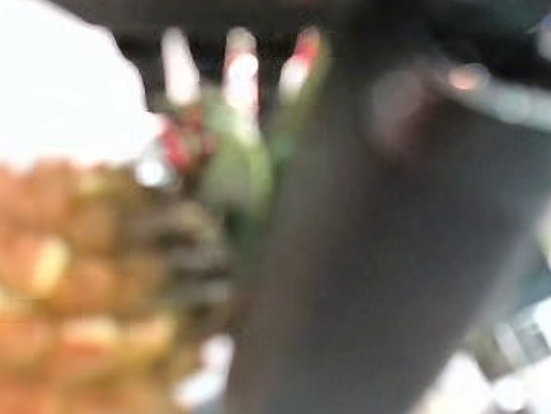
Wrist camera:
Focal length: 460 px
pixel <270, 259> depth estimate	76 mm
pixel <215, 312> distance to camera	125 mm
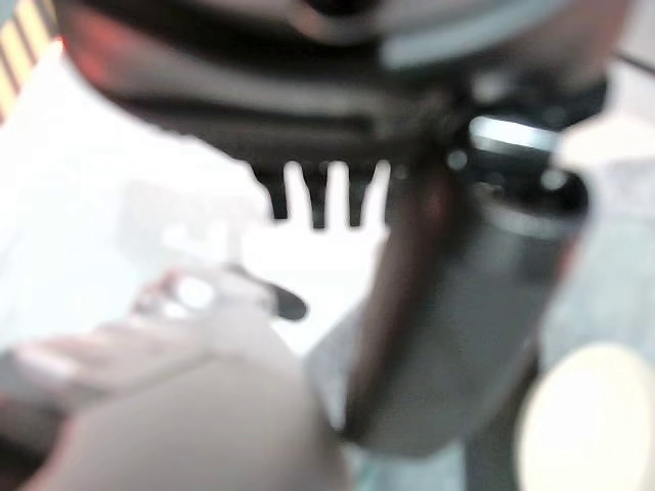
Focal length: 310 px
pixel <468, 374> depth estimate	64 mm
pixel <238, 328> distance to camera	129 mm
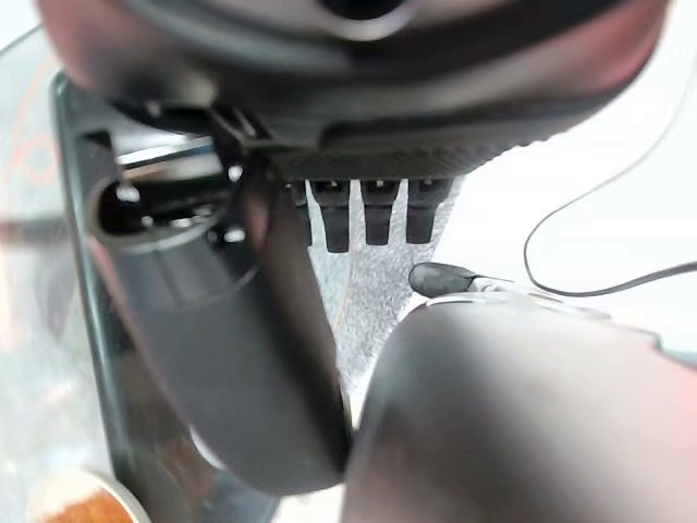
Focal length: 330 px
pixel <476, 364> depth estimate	124 mm
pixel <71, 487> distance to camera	347 mm
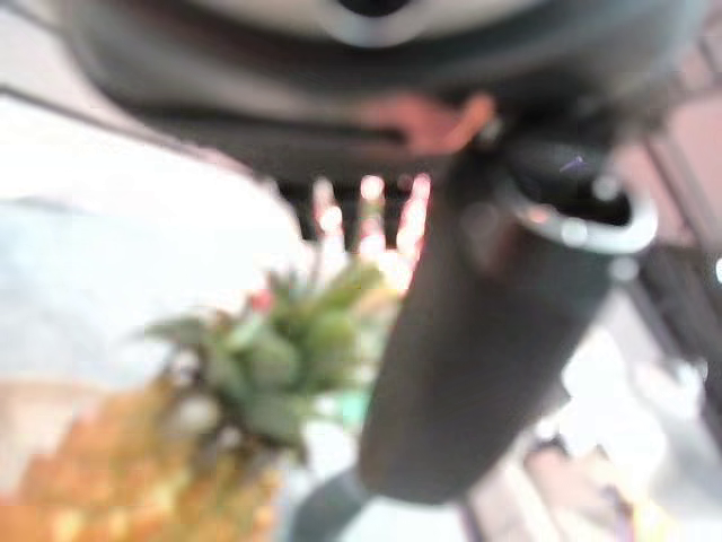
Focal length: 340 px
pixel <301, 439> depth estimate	157 mm
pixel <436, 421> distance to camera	80 mm
